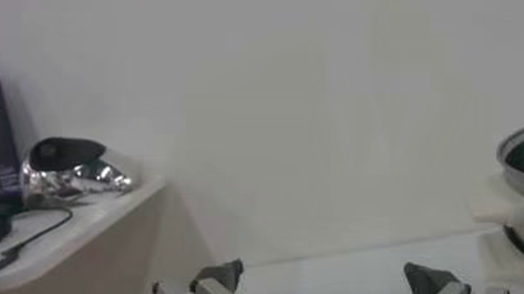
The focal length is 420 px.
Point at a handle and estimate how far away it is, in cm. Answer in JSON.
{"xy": [496, 205], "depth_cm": 34.7}
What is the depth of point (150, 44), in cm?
69.3
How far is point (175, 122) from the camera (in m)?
0.722
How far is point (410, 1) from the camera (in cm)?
64.6
